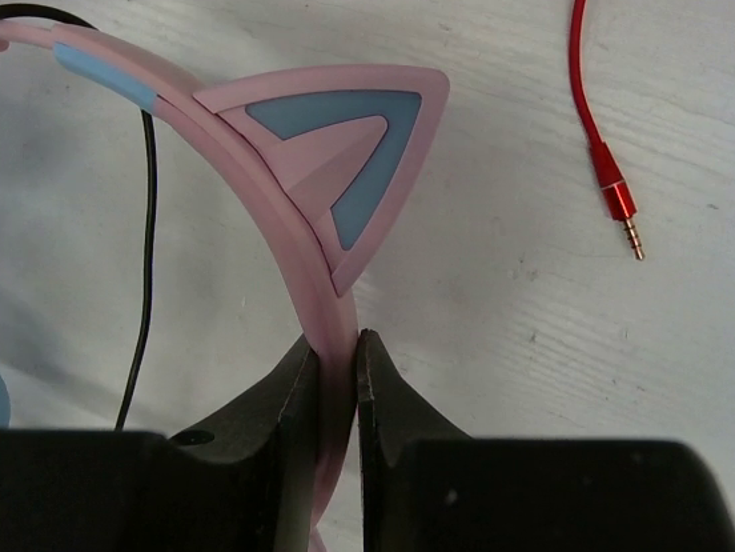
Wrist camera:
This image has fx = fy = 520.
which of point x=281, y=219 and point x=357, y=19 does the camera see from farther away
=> point x=357, y=19
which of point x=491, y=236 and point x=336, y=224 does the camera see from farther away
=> point x=491, y=236
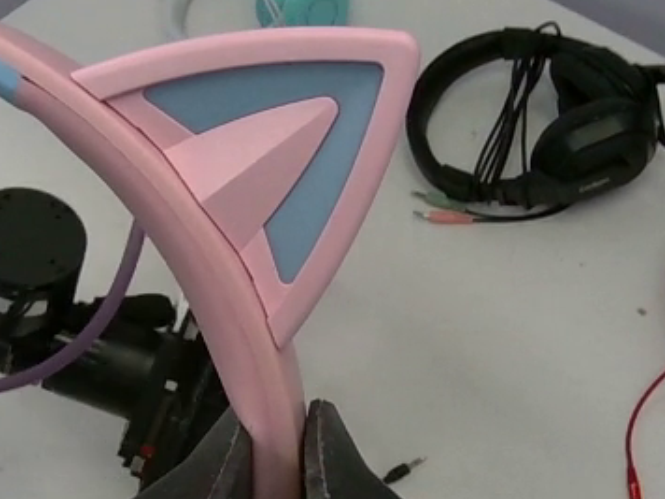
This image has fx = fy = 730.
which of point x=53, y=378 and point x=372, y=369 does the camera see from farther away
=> point x=372, y=369
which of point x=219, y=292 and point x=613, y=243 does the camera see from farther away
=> point x=613, y=243
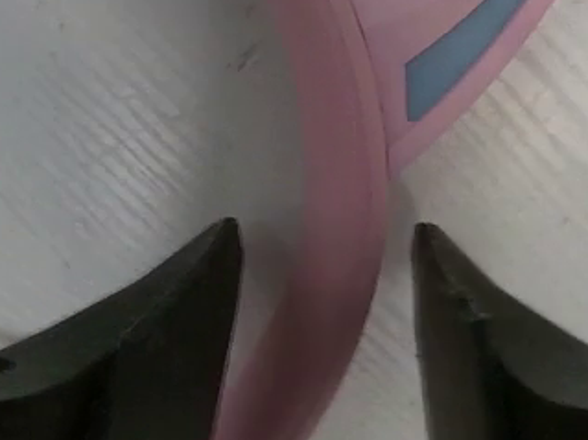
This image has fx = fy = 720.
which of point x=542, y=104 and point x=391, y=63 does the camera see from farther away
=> point x=542, y=104
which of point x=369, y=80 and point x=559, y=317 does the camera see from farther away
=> point x=559, y=317
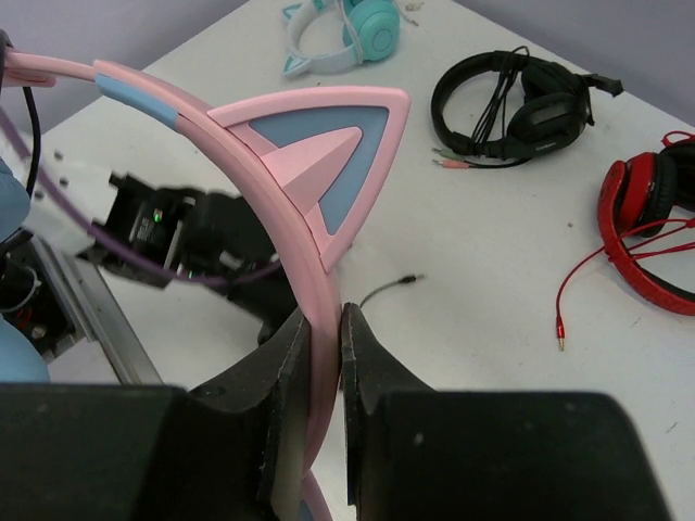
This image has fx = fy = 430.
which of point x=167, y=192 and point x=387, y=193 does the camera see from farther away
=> point x=387, y=193
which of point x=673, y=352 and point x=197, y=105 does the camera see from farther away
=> point x=673, y=352
